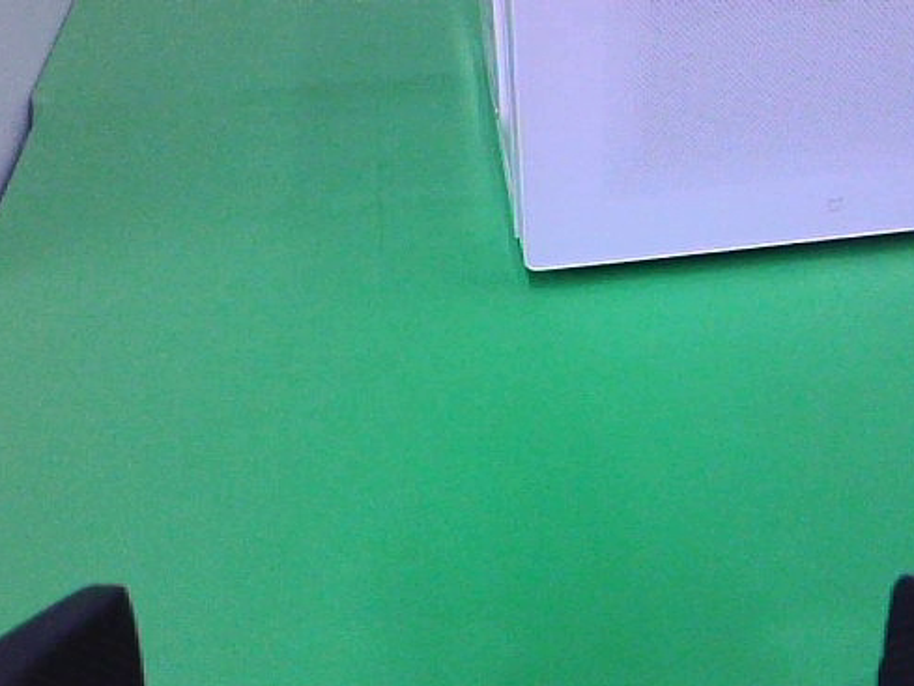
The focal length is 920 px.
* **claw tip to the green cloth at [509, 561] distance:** 12 in
